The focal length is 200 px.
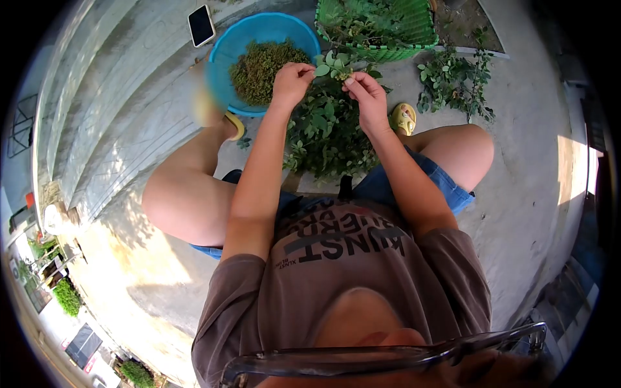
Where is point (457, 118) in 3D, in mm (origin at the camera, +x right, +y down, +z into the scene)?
(706, -392, 671)

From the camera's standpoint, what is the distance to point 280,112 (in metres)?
0.310

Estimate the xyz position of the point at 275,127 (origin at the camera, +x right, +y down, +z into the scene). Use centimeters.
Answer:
(-5.1, -12.6, 31.6)

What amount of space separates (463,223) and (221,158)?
1.366m

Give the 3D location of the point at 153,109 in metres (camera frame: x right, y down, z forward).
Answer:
(-0.693, -0.421, 0.635)

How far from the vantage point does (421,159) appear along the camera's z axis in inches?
14.65

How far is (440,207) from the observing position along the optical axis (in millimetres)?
301

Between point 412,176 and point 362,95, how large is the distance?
0.169 metres

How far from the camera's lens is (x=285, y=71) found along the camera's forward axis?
30.8 cm

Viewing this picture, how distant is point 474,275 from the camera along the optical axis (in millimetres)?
178

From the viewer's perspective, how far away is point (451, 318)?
0.475ft

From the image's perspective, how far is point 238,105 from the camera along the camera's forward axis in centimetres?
57.0

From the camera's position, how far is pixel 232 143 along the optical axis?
2.601 feet

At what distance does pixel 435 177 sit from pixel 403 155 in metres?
0.093

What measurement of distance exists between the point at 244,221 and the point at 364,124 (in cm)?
27.4

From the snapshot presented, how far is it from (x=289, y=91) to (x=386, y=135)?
0.187 metres

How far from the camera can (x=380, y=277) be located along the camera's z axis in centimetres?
21.5
